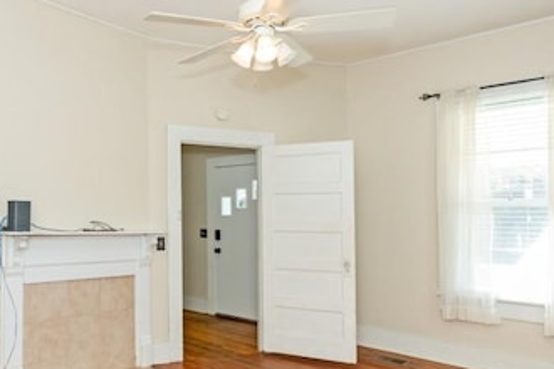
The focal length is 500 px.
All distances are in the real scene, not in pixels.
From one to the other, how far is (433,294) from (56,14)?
432cm

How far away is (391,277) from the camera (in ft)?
18.0

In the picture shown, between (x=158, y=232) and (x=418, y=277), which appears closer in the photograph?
(x=158, y=232)

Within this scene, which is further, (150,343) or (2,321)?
(150,343)

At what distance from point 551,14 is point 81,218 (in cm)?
425

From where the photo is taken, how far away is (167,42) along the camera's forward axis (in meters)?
4.59

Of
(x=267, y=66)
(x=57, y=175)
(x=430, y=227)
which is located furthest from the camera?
(x=430, y=227)

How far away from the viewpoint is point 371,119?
5731 mm

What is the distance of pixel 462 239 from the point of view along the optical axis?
494 cm

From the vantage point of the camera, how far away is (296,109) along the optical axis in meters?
5.48

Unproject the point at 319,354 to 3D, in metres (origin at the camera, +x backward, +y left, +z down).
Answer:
(-4.87, -0.37, 1.63)

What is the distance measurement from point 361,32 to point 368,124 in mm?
1193

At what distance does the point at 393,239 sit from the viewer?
5499 millimetres

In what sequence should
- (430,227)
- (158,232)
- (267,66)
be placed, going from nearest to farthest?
1. (267,66)
2. (158,232)
3. (430,227)

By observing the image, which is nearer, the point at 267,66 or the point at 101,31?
the point at 267,66

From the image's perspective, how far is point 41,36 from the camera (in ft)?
11.9

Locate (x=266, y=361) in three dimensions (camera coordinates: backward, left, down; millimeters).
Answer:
(-4763, 128, 1693)

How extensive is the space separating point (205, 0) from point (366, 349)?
3.82m

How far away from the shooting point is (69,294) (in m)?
3.73

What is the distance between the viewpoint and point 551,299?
454 centimetres

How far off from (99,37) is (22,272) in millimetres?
2073

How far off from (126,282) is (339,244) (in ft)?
6.62

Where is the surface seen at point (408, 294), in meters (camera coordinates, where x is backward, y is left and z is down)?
(-5.36, -1.28, 1.12)
